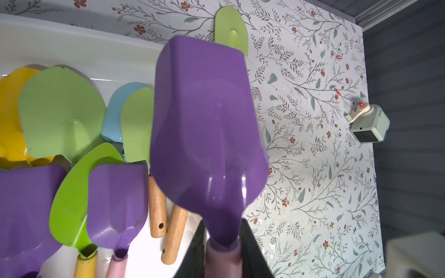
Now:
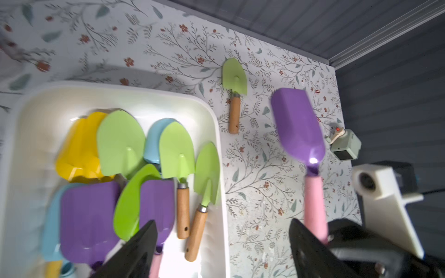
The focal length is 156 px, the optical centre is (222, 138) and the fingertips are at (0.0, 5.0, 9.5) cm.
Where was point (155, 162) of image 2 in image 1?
[116, 141]
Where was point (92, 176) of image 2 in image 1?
[18, 158]
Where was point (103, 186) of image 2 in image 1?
[35, 173]
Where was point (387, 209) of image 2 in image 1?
out of view
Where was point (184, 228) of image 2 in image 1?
[158, 225]
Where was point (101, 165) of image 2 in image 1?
[28, 143]
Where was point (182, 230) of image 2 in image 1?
[157, 228]
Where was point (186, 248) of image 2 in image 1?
[162, 248]
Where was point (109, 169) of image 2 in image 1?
[40, 148]
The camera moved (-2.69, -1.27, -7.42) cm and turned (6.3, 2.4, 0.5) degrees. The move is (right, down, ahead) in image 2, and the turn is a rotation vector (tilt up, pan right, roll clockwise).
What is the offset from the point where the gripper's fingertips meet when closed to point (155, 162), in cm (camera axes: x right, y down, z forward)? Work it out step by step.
Match in image 1: (116, 141)
Lens distortion: small
Without the rotation = (116, 141) rotated by (-6.3, -2.4, -0.5) degrees = (105, 160)
Shift in x = 105 - 155 = -50 px
Pixels from centre = 105 - 222 = -117 px
Depth = (focal length * move right - pixels from centre * move ahead) / shift = (156 * (-2.69) - (-117) * (-7.42)) / (-50) = (-419.64 - 868.14) / (-50) = -1287.78 / (-50) = 25.8 cm
Right of the camera: about -11.0 cm
Down from the camera: about 3.8 cm
From the fingertips = (right, down, depth) - fingertips = (-11.0, 3.8, 25.8) - (0.0, 5.0, 9.5) = (-11.0, -1.2, 16.3) cm
Between the fingers? no
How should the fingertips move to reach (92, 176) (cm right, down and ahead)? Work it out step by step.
Match in image 1: (18, 158)
Lens distortion: small
Without the rotation = (18, 158) rotated by (-6.3, -2.4, -0.5) degrees = (-5, 179)
Shift in x = -5 - 92 = -97 px
Pixels from centre = -5 - 222 = -227 px
Depth = (focal length * move right - pixels from centre * move ahead) / shift = (156 * (-2.69) - (-227) * (-7.42)) / (-97) = (-419.64 - 1684.34) / (-97) = -2103.98 / (-97) = 21.7 cm
Right of the camera: about -18.1 cm
Down from the camera: about 4.9 cm
From the fingertips = (right, down, depth) - fingertips = (-18.1, 4.9, 21.7) - (0.0, 5.0, 9.5) = (-18.1, -0.1, 12.2) cm
Between the fingers? no
